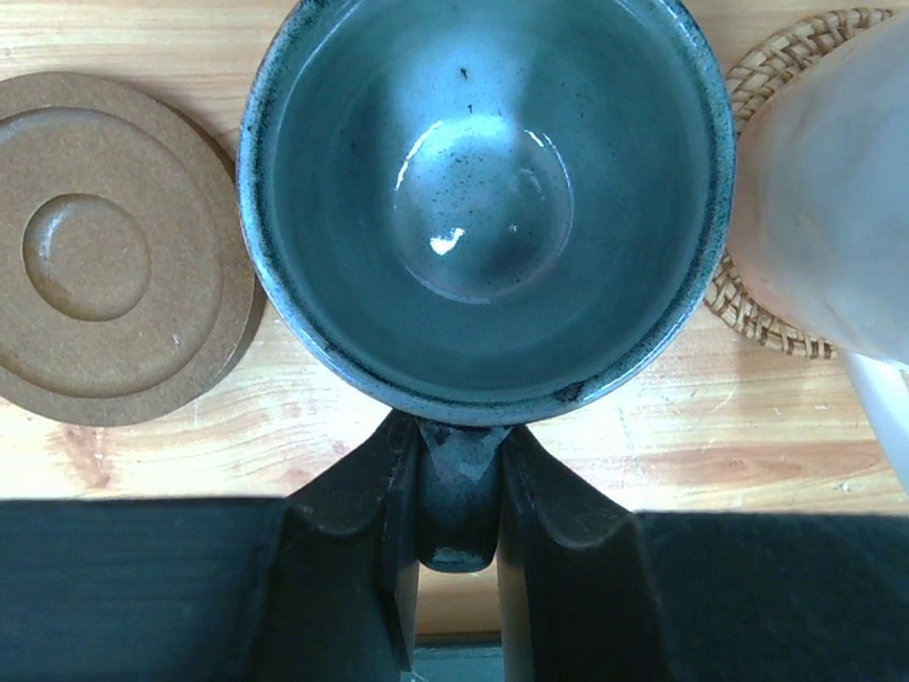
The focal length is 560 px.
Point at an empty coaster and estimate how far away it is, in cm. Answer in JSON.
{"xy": [100, 249], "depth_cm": 17.7}
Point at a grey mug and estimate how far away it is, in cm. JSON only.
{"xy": [483, 199], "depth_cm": 11.9}
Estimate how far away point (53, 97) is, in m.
0.163
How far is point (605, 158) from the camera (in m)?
0.112
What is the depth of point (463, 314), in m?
0.117
